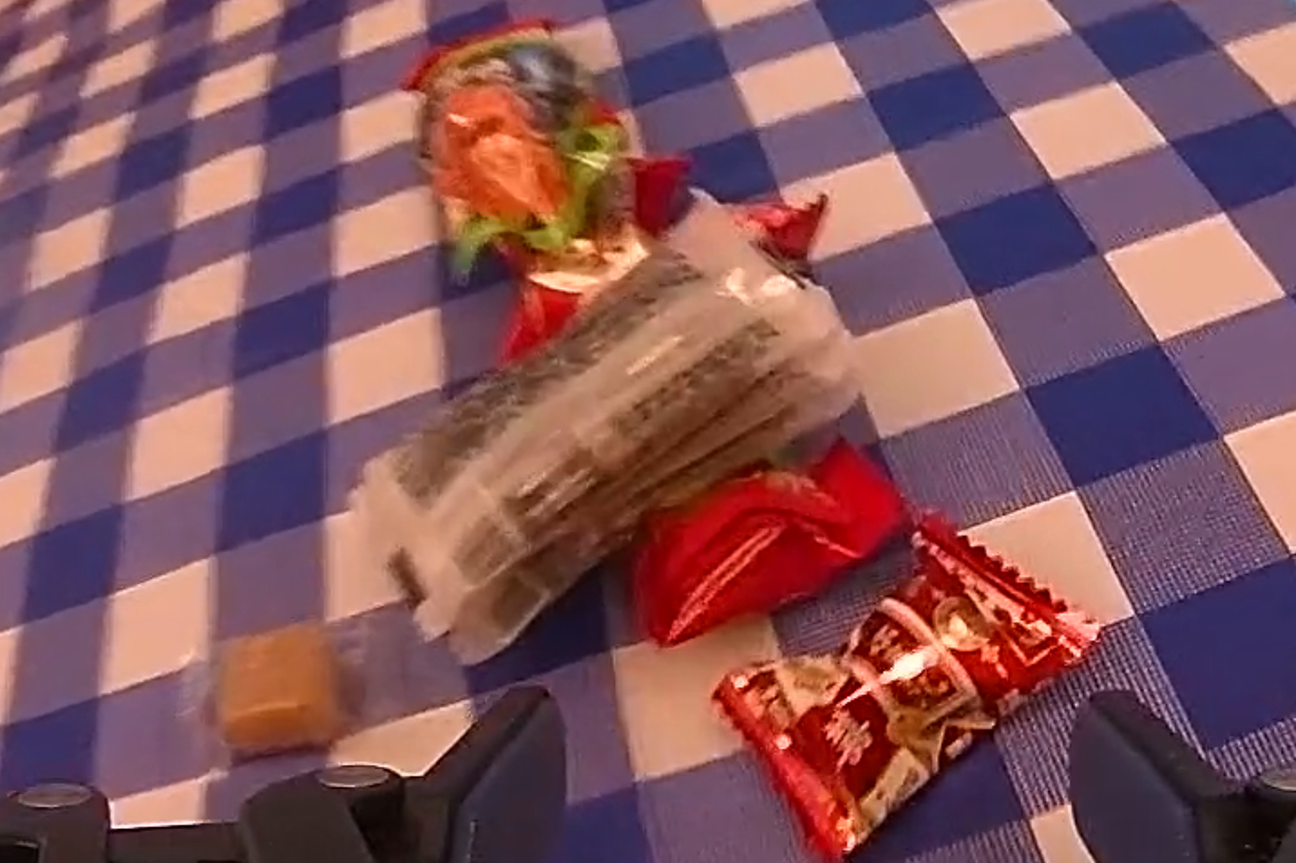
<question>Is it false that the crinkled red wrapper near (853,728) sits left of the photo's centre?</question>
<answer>Yes.</answer>
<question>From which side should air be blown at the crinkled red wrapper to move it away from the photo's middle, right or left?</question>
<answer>Left.</answer>
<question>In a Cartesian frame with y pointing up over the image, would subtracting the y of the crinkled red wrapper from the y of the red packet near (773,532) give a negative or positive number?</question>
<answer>Positive.</answer>
